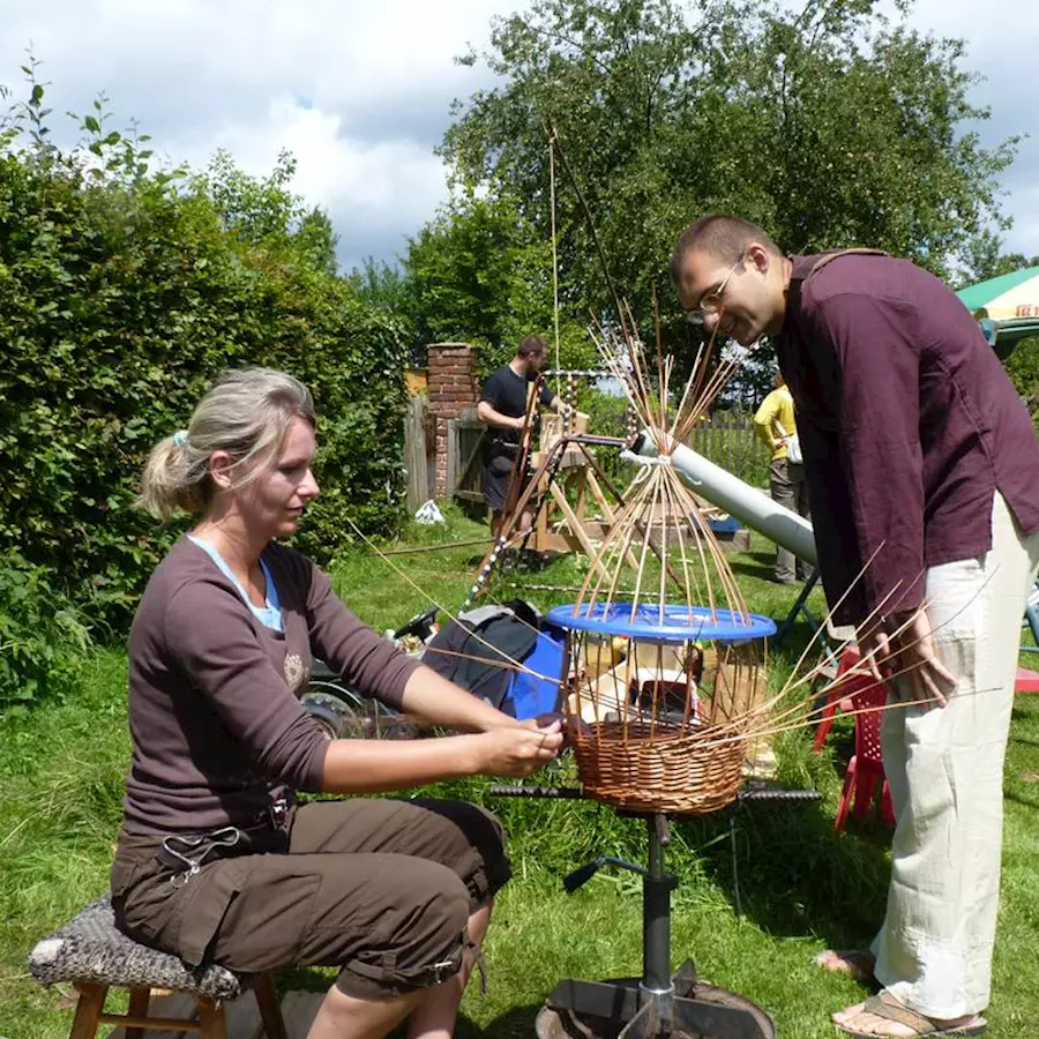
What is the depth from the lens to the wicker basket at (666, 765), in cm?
205.5
